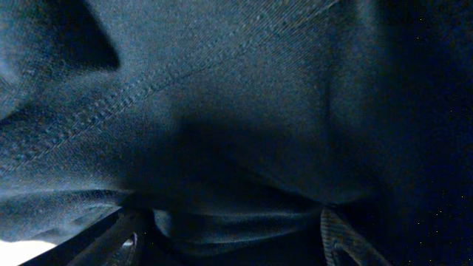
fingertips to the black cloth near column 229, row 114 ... 1.7 inches.
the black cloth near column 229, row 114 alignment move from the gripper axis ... Left: 0.1 inches; up: 1.7 inches.
